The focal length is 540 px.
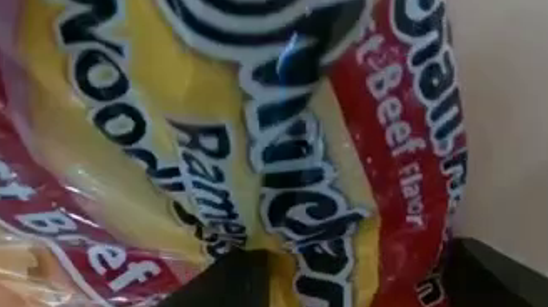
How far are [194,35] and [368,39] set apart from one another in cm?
2.1

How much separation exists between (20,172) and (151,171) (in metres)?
0.025

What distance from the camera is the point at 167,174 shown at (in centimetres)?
8.4

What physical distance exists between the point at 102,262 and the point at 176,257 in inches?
0.65

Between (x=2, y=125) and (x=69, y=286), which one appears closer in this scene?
(x=2, y=125)

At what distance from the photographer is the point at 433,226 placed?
3.53 inches

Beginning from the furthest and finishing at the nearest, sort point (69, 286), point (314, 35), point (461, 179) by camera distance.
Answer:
point (69, 286), point (461, 179), point (314, 35)

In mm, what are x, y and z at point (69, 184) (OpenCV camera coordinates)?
(-34, 5, 93)

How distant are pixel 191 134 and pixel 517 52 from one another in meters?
0.056

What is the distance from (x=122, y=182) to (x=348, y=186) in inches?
1.45

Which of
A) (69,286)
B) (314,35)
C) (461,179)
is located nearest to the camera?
(314,35)

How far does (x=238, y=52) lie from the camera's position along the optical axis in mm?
67

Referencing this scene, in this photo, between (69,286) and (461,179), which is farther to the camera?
(69,286)

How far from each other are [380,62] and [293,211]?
2.7cm

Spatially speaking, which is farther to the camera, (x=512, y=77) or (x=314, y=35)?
(x=512, y=77)

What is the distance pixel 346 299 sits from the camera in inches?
3.69

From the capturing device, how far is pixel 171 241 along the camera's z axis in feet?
0.322

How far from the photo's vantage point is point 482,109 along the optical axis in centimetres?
9.3

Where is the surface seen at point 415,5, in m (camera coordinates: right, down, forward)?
(0.018, -0.019, 0.068)

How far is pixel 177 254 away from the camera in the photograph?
10.1 centimetres

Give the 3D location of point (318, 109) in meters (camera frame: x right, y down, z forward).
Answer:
(0.006, -0.006, 0.073)

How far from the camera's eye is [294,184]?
8.0cm

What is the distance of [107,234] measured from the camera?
0.332ft
